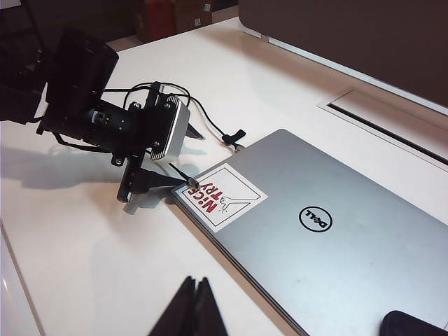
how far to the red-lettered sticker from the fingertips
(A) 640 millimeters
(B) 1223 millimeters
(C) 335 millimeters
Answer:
(C)
